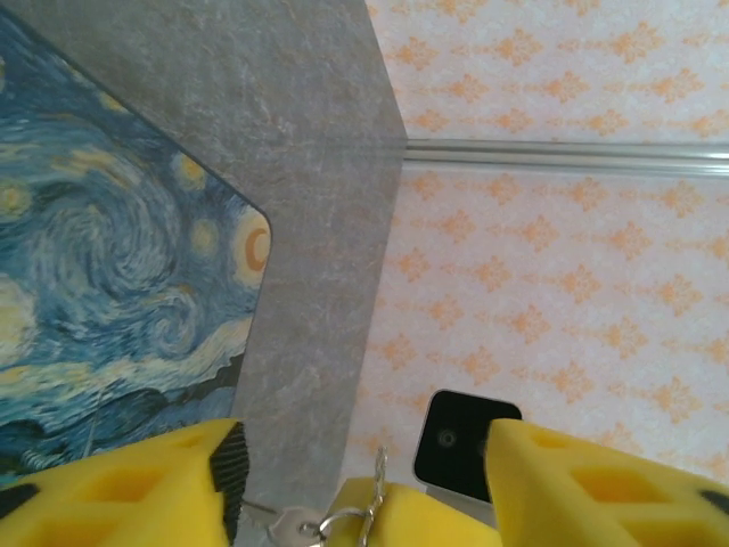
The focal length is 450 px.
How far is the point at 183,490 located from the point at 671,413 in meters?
0.675

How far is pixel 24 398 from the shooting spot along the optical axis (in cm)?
11.1

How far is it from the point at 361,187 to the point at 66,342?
1.479ft

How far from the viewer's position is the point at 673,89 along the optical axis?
54.1 cm

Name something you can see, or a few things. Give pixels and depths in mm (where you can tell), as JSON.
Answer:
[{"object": "silver key", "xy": [287, 525]}, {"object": "grey table", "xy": [308, 148], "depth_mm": 398}]

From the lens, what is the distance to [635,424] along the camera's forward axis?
0.576 metres

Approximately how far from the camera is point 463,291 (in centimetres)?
68.8

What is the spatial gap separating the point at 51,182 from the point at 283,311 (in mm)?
288

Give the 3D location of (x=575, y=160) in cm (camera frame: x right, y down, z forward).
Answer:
(32.8, -17.3, 67.3)

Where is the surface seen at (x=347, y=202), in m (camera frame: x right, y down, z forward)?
(-0.012, -0.081, 0.505)

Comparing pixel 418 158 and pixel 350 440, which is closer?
pixel 350 440

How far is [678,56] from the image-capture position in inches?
19.48

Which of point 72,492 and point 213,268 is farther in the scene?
point 213,268

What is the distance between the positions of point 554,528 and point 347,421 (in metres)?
0.558

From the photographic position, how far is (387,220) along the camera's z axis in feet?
2.179

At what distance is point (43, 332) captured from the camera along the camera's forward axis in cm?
11.3

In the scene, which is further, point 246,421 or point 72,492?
point 246,421

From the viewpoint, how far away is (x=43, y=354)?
0.114 metres
